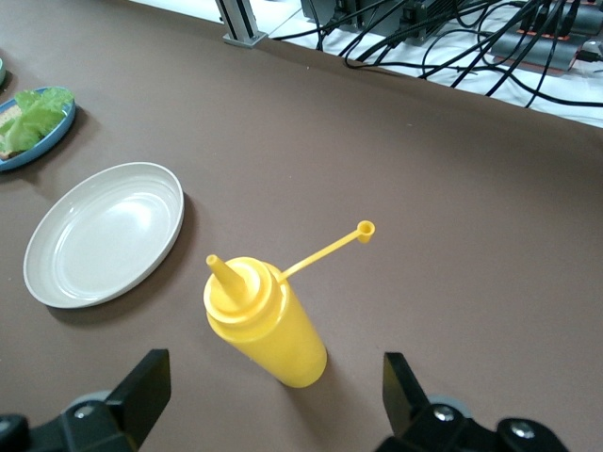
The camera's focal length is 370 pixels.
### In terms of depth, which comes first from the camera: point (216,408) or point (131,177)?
point (216,408)

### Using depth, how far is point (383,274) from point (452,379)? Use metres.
0.103

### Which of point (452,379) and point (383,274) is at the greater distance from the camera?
point (383,274)

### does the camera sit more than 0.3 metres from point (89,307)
yes

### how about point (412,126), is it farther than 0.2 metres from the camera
yes

